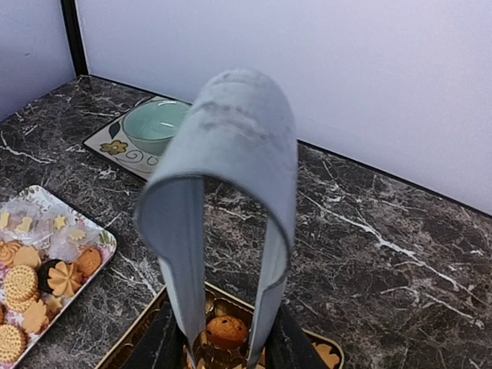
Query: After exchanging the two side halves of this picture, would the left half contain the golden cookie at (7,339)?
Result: No
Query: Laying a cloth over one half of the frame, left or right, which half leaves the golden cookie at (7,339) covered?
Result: Left
